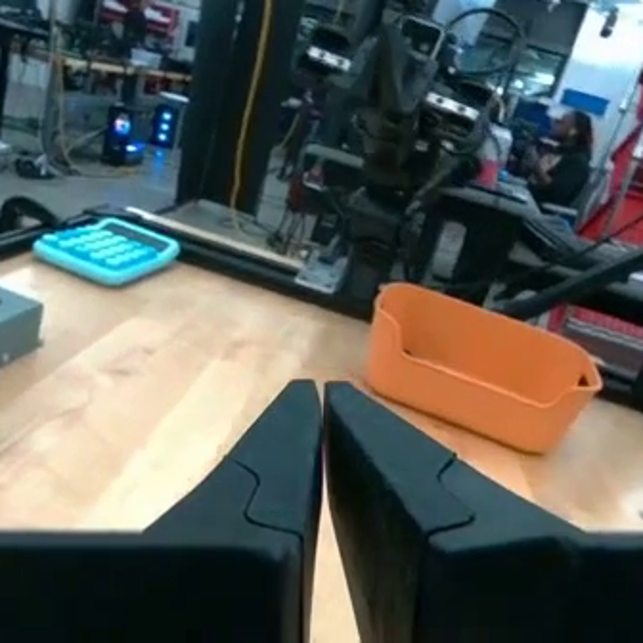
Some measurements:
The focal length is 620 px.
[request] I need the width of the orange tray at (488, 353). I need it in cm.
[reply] 19.0 cm or so.
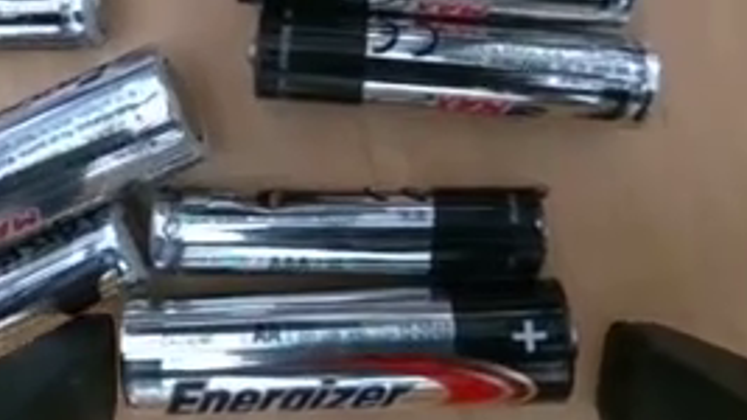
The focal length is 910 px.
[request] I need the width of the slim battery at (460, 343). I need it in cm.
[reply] 1.2 cm or so.
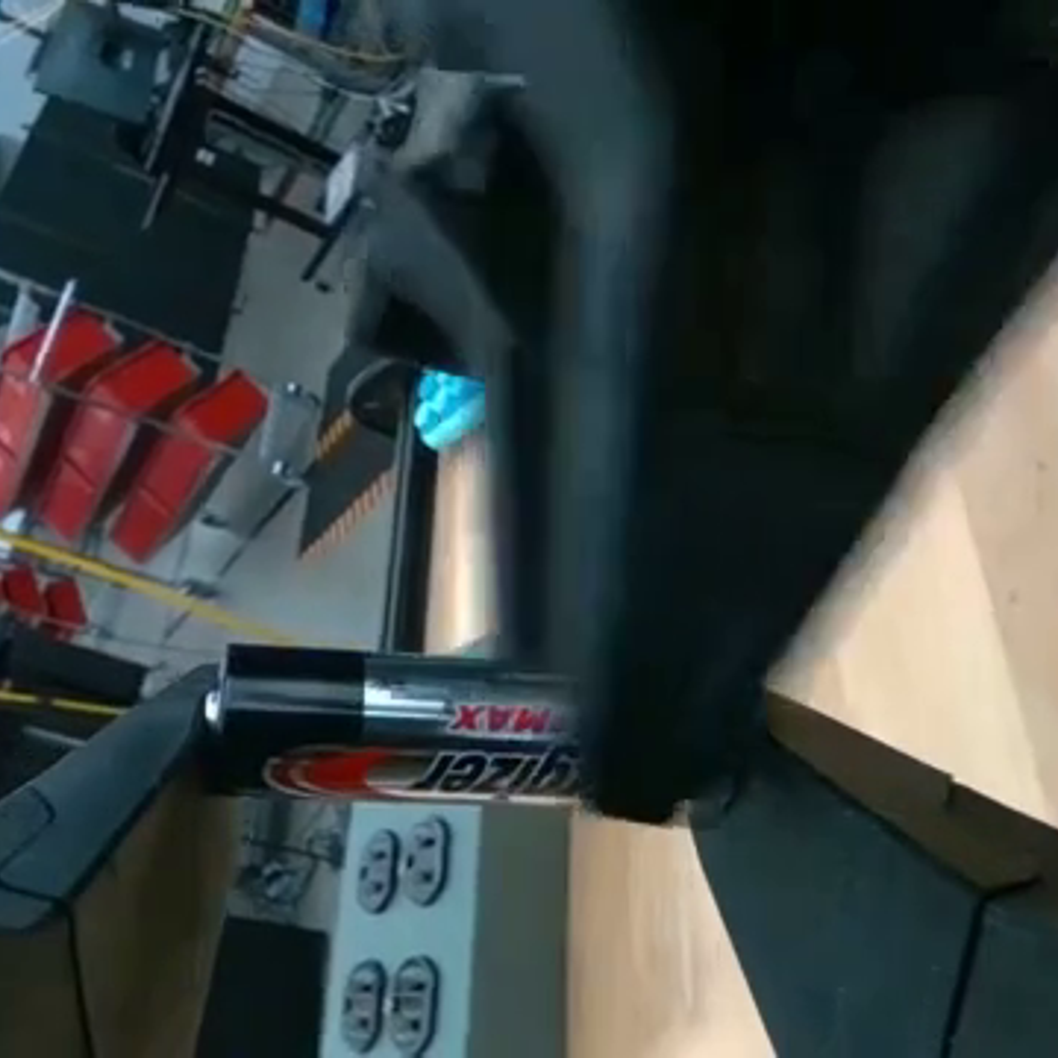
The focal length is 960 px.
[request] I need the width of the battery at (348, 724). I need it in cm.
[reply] 1.3 cm or so.
